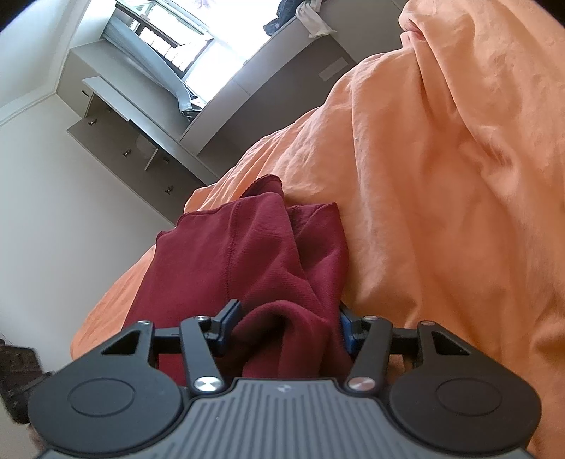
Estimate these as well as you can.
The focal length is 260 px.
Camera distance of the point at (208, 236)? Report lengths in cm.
Around 20.9 cm.
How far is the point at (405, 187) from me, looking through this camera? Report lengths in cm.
Approximately 16.1 cm.
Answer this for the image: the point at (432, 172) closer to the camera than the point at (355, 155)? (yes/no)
Yes.
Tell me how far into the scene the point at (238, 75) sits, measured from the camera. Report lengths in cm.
Looks like 143.0 cm.
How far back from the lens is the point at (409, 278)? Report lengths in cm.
The camera is 13.3 cm from the point at (409, 278).
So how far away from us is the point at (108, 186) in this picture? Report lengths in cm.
The camera is 178.6 cm from the point at (108, 186).
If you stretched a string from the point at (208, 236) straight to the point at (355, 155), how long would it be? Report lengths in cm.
Around 13.8 cm.
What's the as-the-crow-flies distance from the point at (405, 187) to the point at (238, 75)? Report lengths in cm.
About 171.9 cm.
